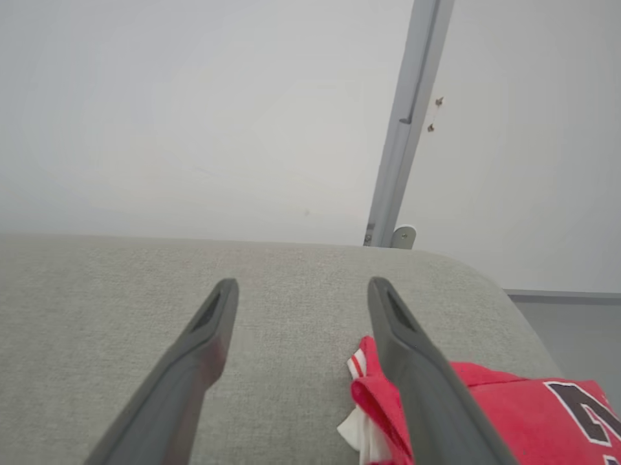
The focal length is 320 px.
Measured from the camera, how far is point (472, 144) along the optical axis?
0.553 meters

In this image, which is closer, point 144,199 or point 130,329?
point 130,329

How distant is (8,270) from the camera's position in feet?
0.978

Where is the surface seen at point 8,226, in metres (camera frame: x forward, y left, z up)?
(0.473, 0.479, 0.010)

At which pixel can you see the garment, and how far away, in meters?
(529, 413), 0.210 meters

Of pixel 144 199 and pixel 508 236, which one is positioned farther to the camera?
pixel 508 236

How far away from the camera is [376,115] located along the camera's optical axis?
0.454m

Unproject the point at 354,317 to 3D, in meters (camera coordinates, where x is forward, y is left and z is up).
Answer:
(0.301, -0.041, -0.079)

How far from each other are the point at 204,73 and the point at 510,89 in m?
0.459

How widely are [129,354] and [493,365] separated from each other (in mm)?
300

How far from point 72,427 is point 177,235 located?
0.356 metres

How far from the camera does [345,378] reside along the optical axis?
0.813 ft

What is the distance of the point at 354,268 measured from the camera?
1.193ft

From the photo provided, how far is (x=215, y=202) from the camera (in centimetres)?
49.9

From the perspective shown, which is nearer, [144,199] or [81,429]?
[81,429]

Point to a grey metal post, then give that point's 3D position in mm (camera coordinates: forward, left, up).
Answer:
[406, 123], at (510, -151, 173)

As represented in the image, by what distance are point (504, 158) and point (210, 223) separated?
0.522 metres

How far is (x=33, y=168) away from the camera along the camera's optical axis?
431mm

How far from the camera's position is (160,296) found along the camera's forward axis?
29.2 cm
